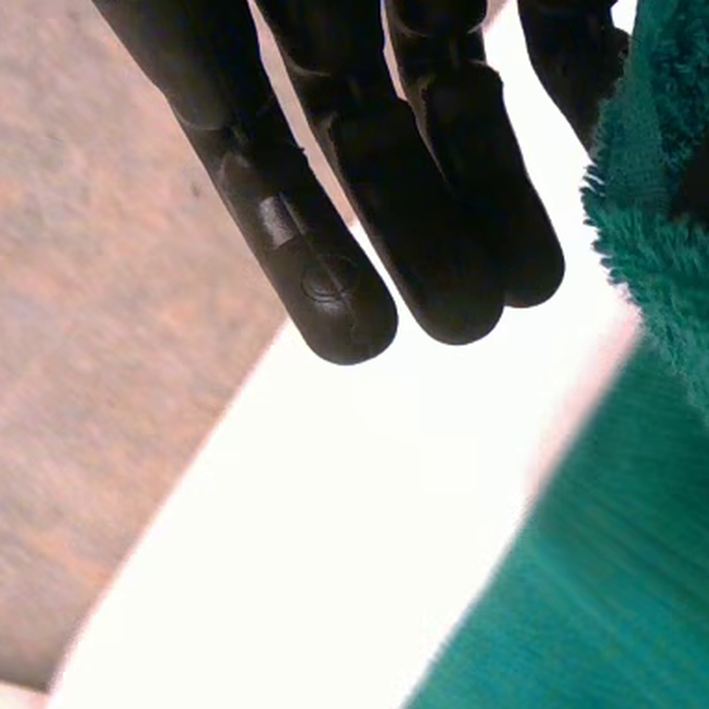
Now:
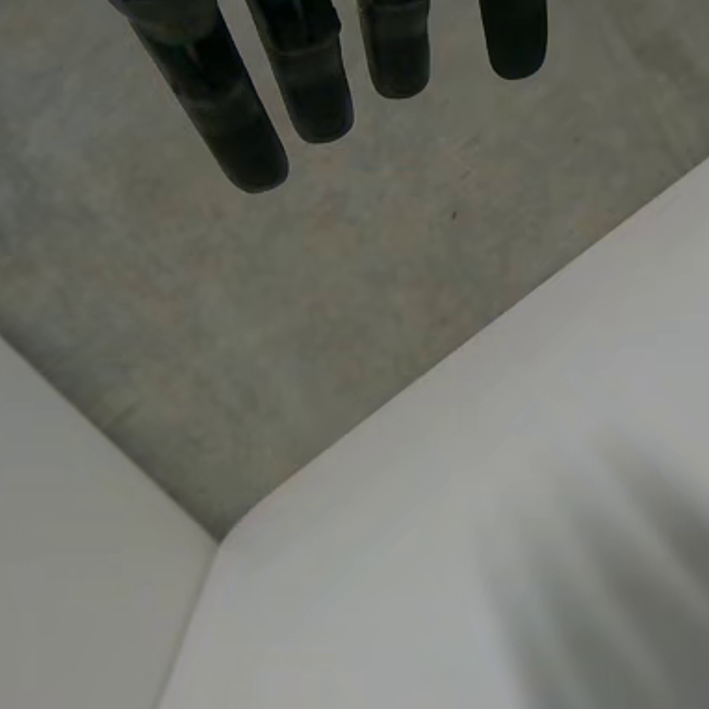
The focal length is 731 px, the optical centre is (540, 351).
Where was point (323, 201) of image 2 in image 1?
[4, 225]
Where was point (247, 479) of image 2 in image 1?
[57, 603]
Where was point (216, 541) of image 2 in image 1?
[46, 690]
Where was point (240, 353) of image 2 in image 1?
out of view
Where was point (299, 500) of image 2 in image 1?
[124, 611]
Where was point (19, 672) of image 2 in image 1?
out of view
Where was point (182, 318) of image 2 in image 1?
out of view
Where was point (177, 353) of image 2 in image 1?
out of view
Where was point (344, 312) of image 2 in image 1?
[98, 359]
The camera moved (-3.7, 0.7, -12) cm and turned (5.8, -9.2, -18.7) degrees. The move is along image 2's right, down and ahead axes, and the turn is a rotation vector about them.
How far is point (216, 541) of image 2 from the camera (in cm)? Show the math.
Same point in image 1: (46, 690)
Lens distortion: small
Without the rotation = (46, 690) rotated by (-5.8, 9.2, 18.7) degrees = (99, 592)
Parallax in x = 99 - 216 = -117 px
Pixels from centre = 99 - 540 = -441 px
Depth = (focal length * move right - pixels from centre * move ahead) / parallax = (731 * (-3.7) - (-441) * (-12)) / (-117) = (-2704.7 - 5292) / (-117) = -7996.7 / (-117) = 68.3 cm
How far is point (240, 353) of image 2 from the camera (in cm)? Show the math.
Same point in image 1: out of view, so can't triangulate
Depth by eye ≈ 64.1 cm
